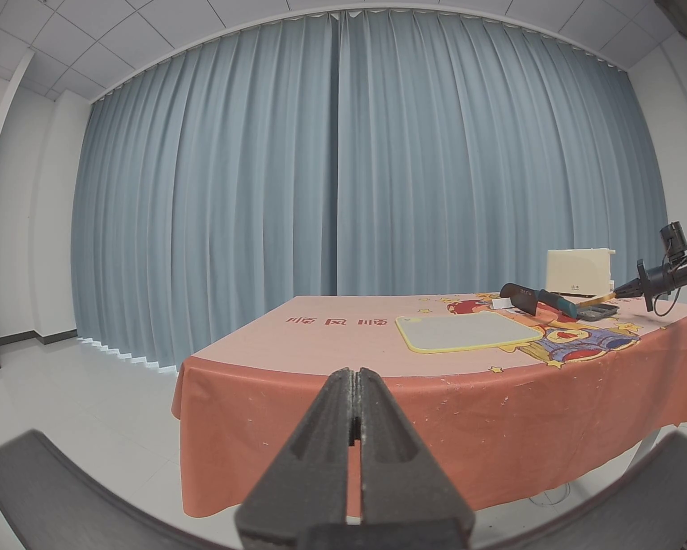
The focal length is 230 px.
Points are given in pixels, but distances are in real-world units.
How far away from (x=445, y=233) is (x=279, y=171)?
1.058 metres

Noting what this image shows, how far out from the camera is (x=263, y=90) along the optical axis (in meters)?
1.283

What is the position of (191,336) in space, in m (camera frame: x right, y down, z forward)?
(-1.086, 0.457, 1.497)

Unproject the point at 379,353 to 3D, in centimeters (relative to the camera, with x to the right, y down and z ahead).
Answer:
(5.6, 12.3, 36.0)

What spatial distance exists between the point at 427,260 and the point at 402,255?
0.143 metres

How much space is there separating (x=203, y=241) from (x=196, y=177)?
461 mm

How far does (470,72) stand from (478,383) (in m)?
1.885

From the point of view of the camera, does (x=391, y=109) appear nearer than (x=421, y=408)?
No

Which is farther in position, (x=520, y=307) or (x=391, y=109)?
(x=391, y=109)

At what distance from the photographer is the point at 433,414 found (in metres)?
0.251

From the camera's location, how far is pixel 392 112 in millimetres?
1214

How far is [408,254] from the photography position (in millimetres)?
1282

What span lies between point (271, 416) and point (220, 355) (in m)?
0.130

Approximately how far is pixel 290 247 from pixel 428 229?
795 millimetres

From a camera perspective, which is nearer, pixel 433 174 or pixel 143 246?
pixel 433 174

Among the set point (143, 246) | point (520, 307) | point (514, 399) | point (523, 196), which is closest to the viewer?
point (514, 399)

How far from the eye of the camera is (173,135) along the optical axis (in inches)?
54.31

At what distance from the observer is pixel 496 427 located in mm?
242

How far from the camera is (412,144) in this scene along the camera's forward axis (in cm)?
121.9

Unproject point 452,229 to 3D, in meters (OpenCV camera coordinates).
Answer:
(0.624, -0.255, 1.243)

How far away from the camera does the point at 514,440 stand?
239 mm

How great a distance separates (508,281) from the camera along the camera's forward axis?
1.224 metres

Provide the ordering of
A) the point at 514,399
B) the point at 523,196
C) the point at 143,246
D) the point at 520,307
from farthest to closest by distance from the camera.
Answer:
the point at 143,246 → the point at 523,196 → the point at 520,307 → the point at 514,399
